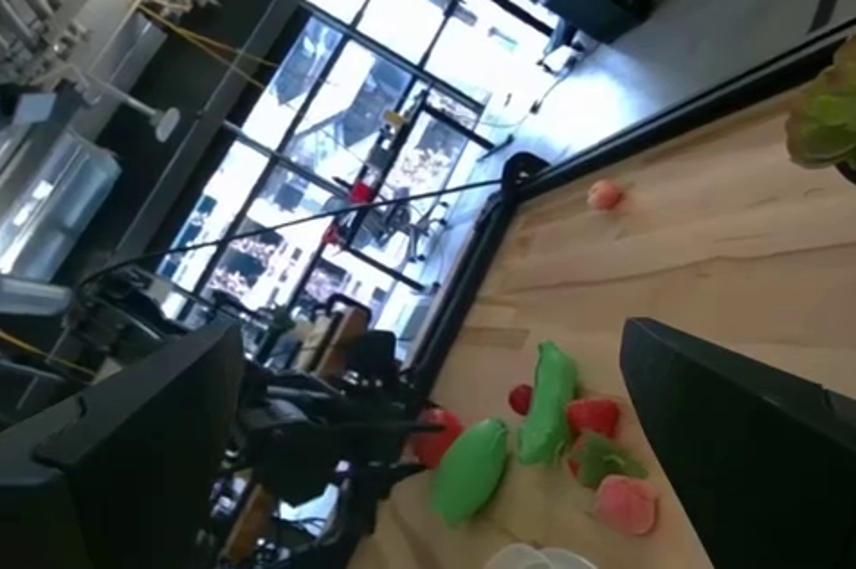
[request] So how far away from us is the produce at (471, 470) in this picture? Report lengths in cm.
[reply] About 47.3 cm.
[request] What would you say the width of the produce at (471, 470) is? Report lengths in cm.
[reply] About 4.8 cm.
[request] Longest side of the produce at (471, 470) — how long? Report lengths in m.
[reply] About 0.092 m.
